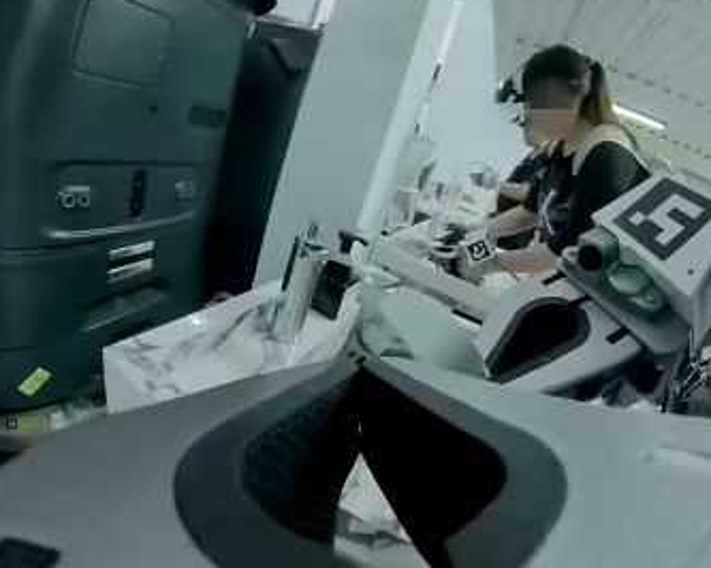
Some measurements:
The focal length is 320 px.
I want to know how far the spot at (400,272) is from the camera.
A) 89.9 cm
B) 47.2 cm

A

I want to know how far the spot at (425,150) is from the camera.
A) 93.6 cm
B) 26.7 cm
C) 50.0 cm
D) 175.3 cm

D

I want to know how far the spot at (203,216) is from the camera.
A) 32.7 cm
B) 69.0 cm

B

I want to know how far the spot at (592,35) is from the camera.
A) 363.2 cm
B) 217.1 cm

B

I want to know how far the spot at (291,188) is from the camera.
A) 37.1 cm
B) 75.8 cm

B

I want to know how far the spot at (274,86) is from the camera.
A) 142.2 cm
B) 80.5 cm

B

